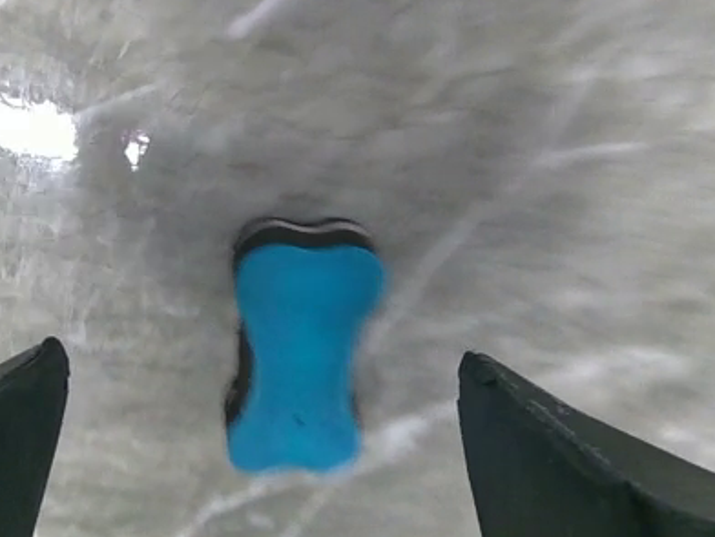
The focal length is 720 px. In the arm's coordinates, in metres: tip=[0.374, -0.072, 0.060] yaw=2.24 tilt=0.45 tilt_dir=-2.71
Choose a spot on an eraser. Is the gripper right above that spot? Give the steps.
Eraser: at (296, 346)
Spot straight below the gripper: (253, 300)
Error right in the image ≈ 0.011 m
Error up in the image ≈ -0.014 m
Image right, in the arm's axes = (cos(yaw), sin(yaw)) = (cos(2.24), sin(2.24)) = (-0.620, 0.784)
Image up, in the arm's axes = (-sin(yaw), cos(yaw)) = (-0.784, -0.620)
Move = error right × image right + error up × image up = 0.011 × (-0.620, 0.784) + (-0.014) × (-0.784, -0.620) = (0.004, 0.017) m
Target = tip + move = (0.374, -0.072) + (0.004, 0.017) = (0.378, -0.055) m
Length of the move = √(0.004² + 0.017²) = 0.017 m
Lined up (within 0.02 m)? 0.017 < 0.02, so yes
